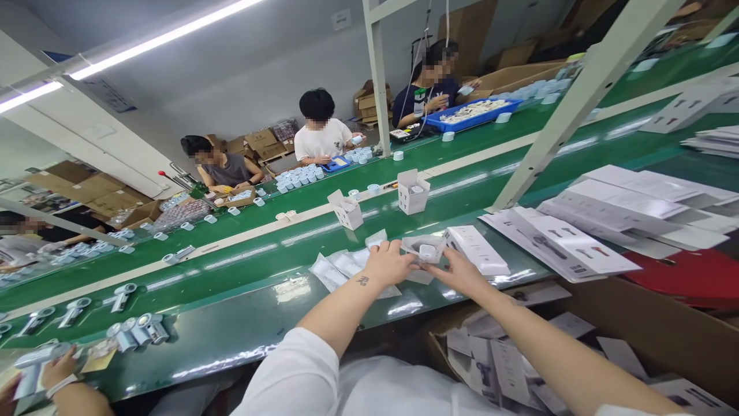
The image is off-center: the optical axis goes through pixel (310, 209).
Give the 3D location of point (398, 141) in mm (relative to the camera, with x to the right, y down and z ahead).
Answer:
(604, -615, 1241)

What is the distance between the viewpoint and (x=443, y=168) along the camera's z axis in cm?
92.8

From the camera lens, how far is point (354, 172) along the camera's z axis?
1.349 meters

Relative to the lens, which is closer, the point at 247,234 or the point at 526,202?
the point at 526,202

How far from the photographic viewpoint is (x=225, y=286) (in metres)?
0.811

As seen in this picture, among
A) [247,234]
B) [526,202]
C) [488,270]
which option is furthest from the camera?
[247,234]

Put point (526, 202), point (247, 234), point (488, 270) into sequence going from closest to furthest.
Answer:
point (488, 270), point (526, 202), point (247, 234)

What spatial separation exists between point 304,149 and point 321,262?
1.159 metres

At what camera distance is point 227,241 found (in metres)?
1.011

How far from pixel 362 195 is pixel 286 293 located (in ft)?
2.206

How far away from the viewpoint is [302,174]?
1.257 m

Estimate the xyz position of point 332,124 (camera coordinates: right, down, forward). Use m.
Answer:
(0.154, -0.779, 1.255)

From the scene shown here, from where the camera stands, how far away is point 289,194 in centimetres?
121.0

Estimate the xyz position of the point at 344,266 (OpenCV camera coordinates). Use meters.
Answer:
(0.119, 0.261, 0.629)

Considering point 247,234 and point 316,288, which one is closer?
point 316,288

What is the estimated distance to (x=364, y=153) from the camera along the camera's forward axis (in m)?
1.212

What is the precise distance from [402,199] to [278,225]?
0.618 metres

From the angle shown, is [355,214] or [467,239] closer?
[467,239]

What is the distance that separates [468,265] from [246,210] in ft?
3.860

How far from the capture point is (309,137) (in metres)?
1.324

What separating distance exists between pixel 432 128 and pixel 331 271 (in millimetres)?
1354

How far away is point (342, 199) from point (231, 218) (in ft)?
3.038

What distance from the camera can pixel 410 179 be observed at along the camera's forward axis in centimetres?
68.7
